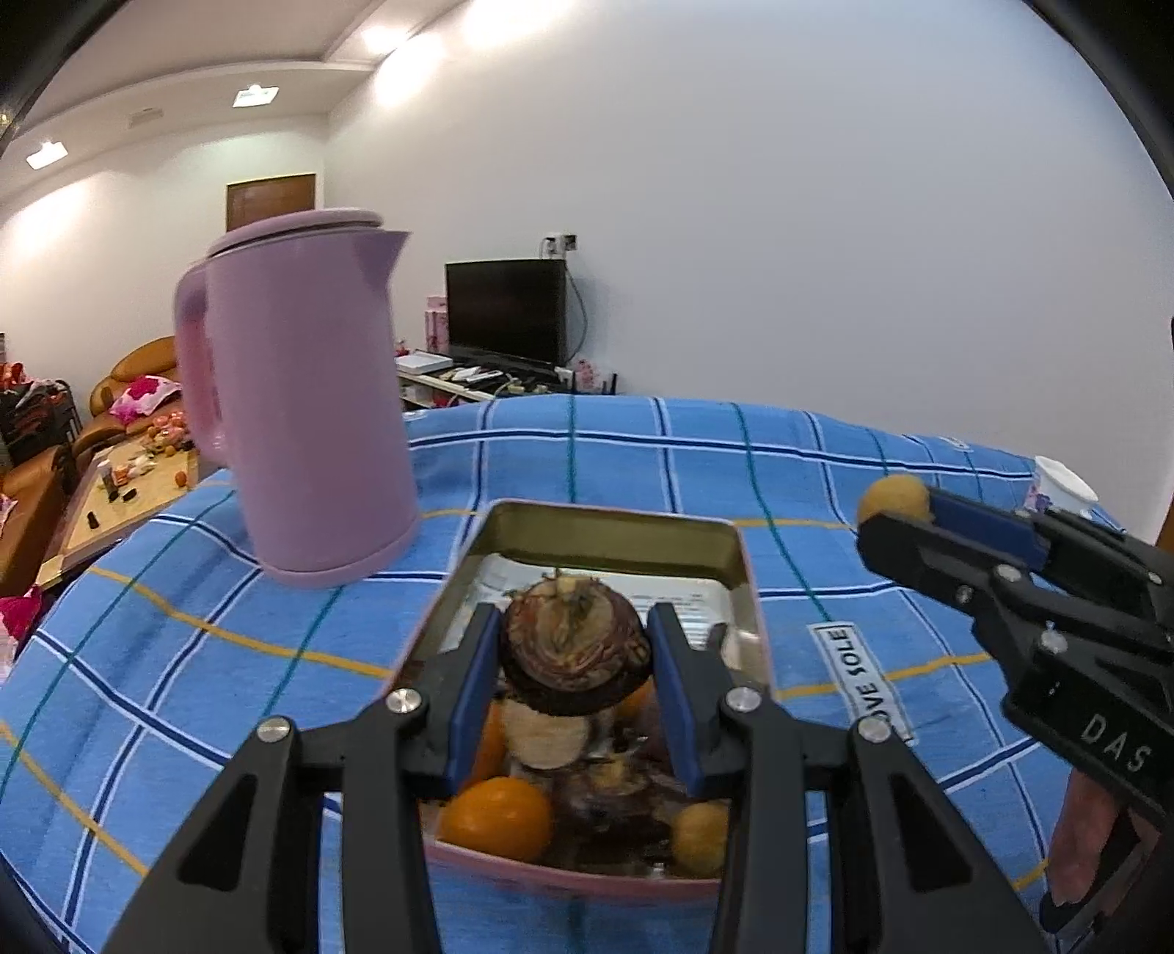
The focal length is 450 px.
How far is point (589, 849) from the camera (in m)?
0.122
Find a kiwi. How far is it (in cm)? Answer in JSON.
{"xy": [892, 498], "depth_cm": 10.8}
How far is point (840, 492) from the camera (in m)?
0.358
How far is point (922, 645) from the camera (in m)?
0.211
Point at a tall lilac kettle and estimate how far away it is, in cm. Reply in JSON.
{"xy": [301, 411], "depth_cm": 21.1}
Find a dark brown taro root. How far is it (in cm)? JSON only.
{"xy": [576, 649], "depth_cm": 10.2}
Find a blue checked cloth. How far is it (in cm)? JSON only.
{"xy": [843, 470], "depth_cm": 36.6}
